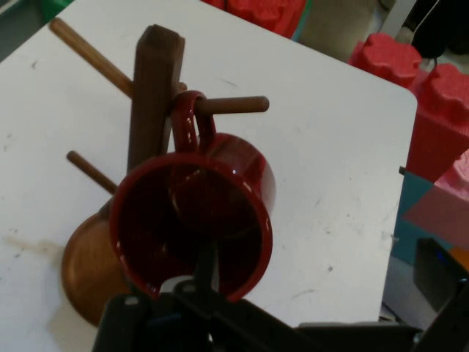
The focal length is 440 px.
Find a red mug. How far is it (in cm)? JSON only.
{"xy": [204, 192], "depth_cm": 32.0}
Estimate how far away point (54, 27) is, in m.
0.264
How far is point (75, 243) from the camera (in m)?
0.476
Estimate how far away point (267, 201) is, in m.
0.269
